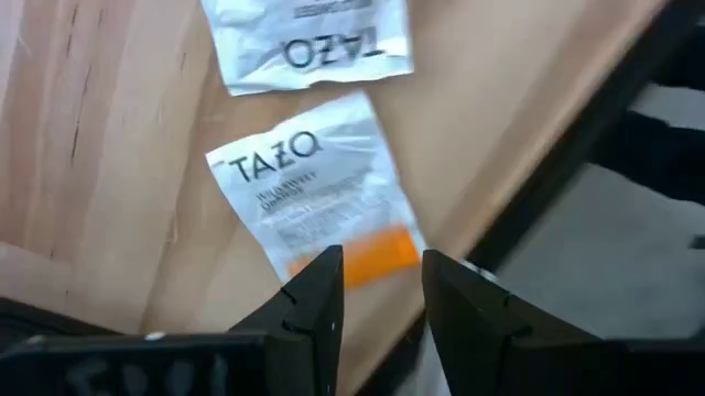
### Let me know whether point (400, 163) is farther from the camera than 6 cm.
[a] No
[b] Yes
[b] Yes

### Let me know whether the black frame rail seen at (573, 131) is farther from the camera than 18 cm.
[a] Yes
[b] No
[b] No

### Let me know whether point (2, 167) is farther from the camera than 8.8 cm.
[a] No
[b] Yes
[b] Yes

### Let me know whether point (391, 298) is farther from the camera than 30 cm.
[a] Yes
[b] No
[b] No

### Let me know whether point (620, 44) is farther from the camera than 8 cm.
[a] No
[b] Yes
[b] Yes

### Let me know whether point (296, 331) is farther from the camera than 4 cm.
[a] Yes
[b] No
[a] Yes

